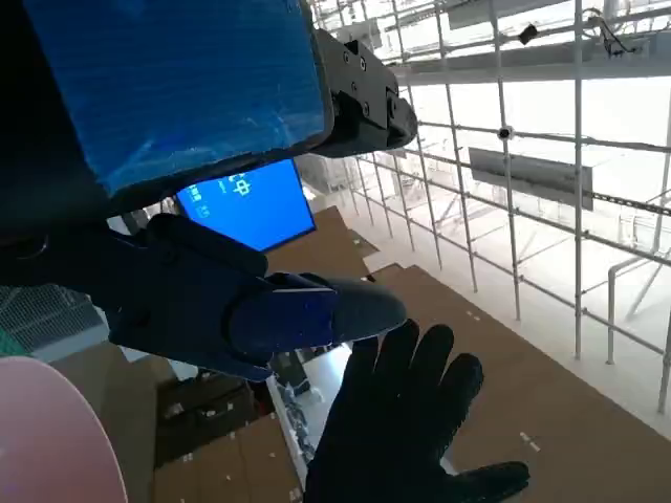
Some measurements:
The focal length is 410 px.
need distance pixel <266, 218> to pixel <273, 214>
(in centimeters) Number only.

2.4

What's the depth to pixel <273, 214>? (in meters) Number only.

1.285

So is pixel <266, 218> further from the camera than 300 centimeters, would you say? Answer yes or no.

No.

